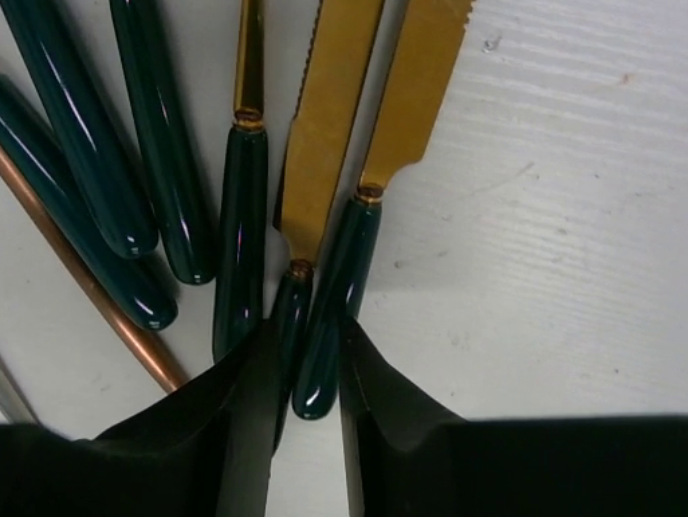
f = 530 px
Between the point at 133,46 and the point at 39,270, which is further from where the shot was taken? Answer in a sentence.
I think the point at 39,270.
Need depth of the point at 48,47 from the camera. Roughly is fine. Tell me briefly.
About 12 cm.
What is the distance between the camera and the point at 492,100? Roughly is fine. Answer in a sentence.
I'd estimate 13 cm.
Identify the one closer to the camera: the point at 334,167 or the point at 566,22. Answer in a sentence.
The point at 566,22 is closest.
Say whether the point at 177,44 is located less than 7 cm from the camera that shot this.
no
How much distance lies between the point at 334,167 and the point at 133,46, point to point? Roughly is fine. Tell me briefly.
About 6 cm, straight-line.
Please give distance of the point at 492,100 from the point at 48,47. Roughly is fine. Answer in a sentence.
I get 11 cm.
